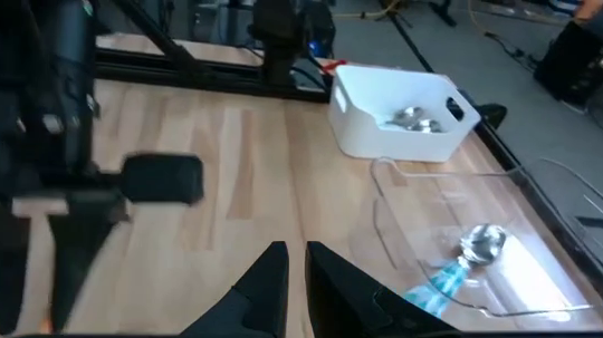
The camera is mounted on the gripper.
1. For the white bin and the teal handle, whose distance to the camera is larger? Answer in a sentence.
It's the white bin.
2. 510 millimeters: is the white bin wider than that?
nope
